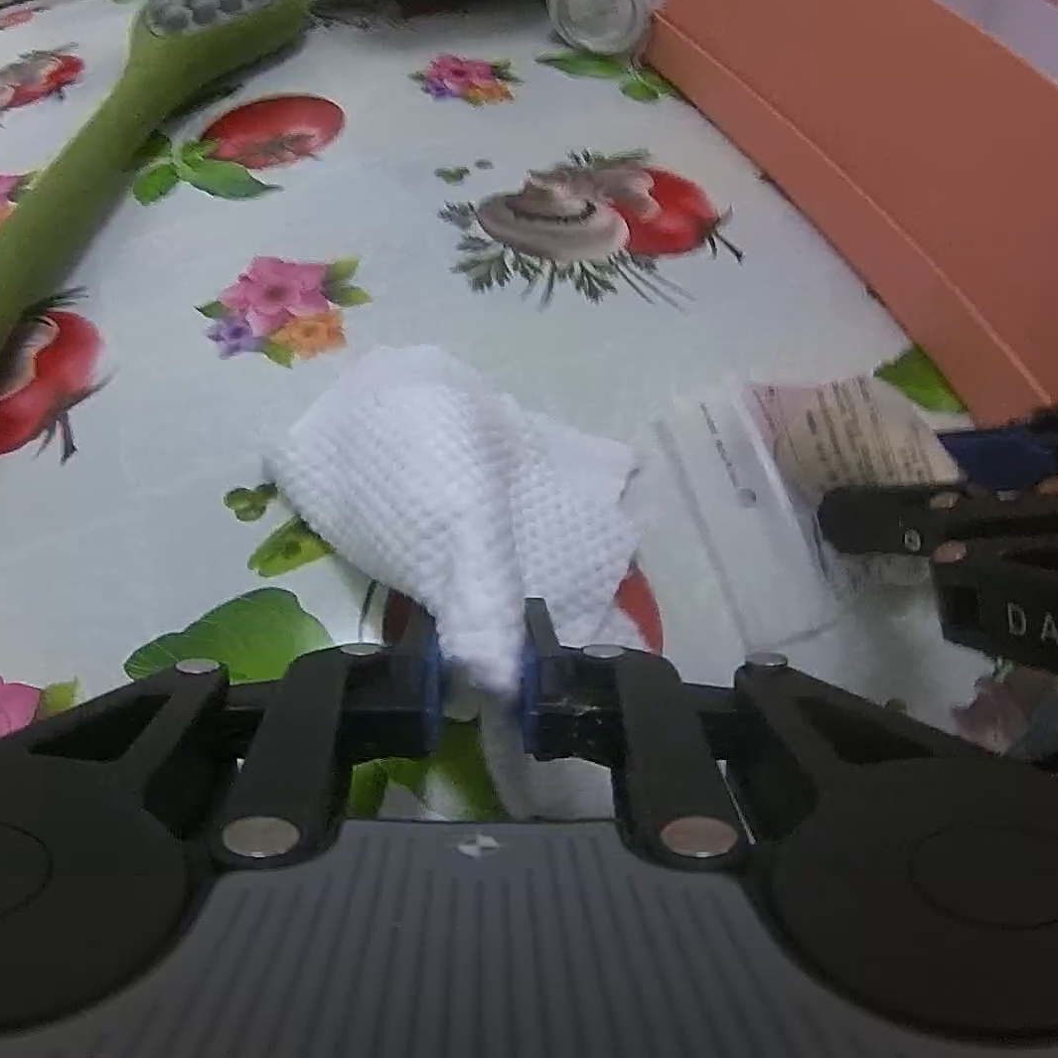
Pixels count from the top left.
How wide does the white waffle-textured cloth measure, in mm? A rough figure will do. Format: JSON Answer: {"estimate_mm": 91}
